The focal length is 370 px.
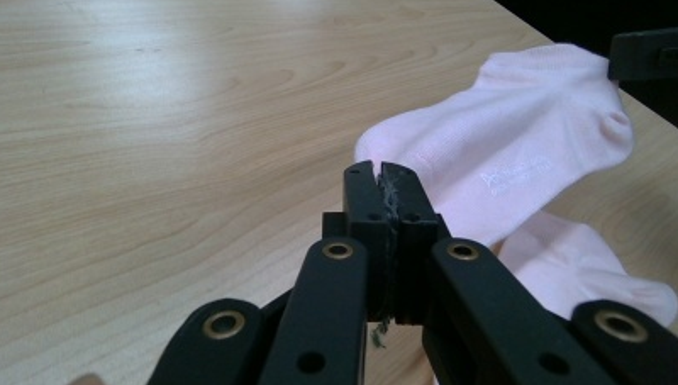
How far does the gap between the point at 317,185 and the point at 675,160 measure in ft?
1.212

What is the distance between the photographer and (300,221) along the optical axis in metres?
0.190

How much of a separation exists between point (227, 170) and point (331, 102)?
0.097 m

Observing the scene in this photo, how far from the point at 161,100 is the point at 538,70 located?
21.3 cm

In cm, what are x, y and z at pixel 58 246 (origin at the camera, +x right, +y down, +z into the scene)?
(-11.5, 2.2, 15.0)

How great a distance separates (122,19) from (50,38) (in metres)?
0.049

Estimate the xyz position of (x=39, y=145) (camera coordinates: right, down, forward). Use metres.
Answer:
(-0.145, -0.023, 0.177)

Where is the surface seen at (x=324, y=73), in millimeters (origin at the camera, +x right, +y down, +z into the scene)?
(-11, -91, 280)

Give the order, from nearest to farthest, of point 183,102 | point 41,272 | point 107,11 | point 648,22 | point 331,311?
point 331,311
point 41,272
point 183,102
point 107,11
point 648,22

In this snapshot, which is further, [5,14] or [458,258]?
[5,14]

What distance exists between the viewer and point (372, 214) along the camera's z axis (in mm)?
79

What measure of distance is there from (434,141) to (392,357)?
9.8 centimetres

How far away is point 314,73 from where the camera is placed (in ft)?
0.906

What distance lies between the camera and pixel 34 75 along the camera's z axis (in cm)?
20.3

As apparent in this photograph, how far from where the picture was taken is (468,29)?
16.37 inches

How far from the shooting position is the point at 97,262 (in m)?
0.151

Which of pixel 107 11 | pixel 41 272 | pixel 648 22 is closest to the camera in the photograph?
pixel 41 272

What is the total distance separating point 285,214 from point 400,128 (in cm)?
8.9

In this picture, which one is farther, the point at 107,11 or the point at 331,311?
the point at 107,11

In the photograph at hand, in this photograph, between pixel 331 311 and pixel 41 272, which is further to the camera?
pixel 41 272

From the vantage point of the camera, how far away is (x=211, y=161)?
19.8 cm

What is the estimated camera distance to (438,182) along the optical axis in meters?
0.120

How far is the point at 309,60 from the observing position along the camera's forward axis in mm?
286
